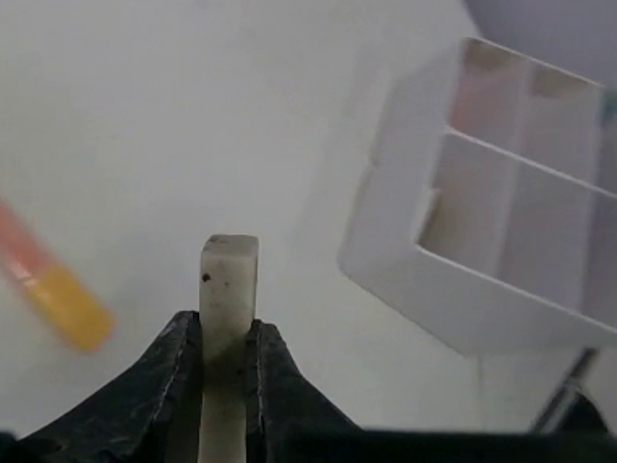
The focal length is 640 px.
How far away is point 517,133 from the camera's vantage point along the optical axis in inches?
17.44

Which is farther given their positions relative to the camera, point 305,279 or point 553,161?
point 553,161

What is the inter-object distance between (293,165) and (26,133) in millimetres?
176

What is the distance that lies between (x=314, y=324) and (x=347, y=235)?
7.2 cm

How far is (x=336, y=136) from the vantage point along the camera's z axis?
46.8cm

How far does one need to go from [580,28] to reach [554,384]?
1.080ft

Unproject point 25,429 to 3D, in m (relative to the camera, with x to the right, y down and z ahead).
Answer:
(-0.133, 0.093, 0.283)

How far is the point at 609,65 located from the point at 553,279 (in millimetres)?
300

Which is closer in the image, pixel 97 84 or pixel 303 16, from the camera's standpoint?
pixel 97 84

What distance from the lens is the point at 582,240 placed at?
417mm

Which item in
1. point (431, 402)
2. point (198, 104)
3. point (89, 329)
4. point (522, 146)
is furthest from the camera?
point (522, 146)

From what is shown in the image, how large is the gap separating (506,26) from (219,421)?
2.003 ft

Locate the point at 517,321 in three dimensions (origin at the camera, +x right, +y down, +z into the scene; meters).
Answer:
(0.133, 0.058, 0.418)

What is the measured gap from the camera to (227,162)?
0.401 meters

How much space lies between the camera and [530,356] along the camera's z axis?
0.541 meters

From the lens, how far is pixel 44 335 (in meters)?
0.301

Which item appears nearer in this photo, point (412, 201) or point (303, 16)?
point (412, 201)

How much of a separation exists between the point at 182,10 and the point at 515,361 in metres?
0.371

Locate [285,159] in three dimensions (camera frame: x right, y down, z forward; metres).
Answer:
(-0.016, -0.048, 0.432)

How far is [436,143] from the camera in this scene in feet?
1.388

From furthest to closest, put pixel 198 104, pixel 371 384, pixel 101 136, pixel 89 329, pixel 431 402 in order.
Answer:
pixel 431 402
pixel 371 384
pixel 198 104
pixel 101 136
pixel 89 329

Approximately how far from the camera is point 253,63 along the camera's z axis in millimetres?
438

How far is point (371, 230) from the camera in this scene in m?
0.430
